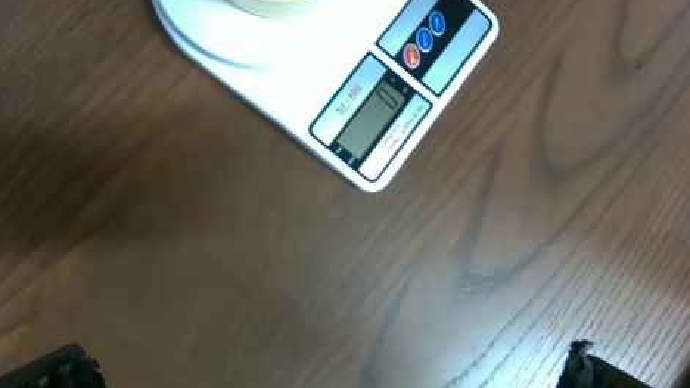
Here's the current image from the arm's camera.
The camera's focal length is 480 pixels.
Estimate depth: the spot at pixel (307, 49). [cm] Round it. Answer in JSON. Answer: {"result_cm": 30}
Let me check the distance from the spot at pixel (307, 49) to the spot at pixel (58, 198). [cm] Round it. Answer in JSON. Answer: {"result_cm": 19}
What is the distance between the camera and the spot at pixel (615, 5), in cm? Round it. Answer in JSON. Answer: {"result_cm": 36}
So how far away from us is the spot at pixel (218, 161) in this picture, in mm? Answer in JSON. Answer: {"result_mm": 317}
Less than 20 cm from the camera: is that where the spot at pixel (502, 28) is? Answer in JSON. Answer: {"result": false}
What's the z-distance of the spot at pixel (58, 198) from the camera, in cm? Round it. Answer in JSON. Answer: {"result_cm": 30}
